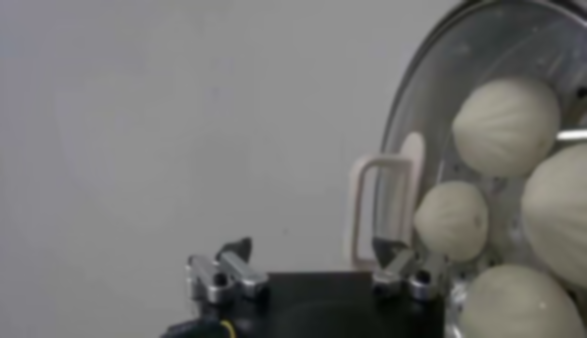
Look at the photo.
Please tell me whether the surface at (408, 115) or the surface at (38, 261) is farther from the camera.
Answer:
The surface at (38, 261)
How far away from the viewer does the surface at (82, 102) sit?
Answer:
About 515 millimeters
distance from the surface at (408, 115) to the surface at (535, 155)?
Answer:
About 131 millimeters
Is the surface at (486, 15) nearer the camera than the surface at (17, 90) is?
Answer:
Yes
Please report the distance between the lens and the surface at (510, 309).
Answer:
About 192 millimeters
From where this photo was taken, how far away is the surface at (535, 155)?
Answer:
About 209 millimeters
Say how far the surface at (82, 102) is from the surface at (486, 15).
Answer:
About 577 millimeters
